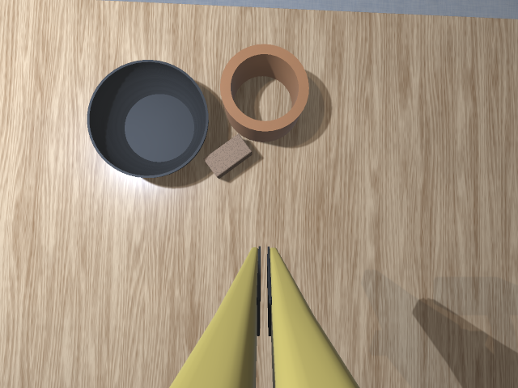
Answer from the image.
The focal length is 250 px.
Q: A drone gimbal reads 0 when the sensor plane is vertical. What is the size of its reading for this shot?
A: Approximately 87 deg.
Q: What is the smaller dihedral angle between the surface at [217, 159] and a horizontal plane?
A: Approximately 0 deg.
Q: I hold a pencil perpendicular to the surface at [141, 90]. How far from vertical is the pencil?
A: Approximately 45 deg.
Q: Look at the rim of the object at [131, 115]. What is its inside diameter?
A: Approximately 131 mm.
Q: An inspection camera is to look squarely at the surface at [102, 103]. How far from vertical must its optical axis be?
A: Approximately 67 deg.
